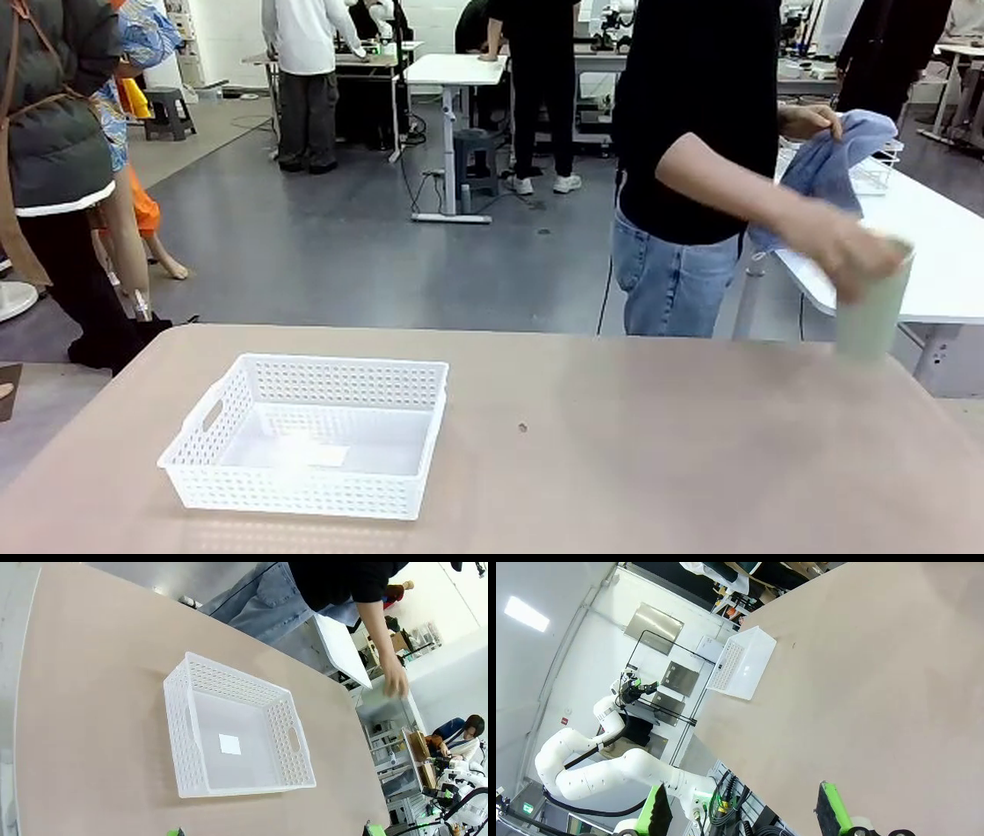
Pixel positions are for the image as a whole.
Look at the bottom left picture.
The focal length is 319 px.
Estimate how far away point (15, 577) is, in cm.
31.4
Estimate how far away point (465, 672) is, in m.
4.049
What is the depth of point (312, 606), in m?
1.107
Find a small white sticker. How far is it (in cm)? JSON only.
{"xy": [230, 744], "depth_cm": 57.3}
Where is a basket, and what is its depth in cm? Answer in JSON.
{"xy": [183, 741], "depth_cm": 43.4}
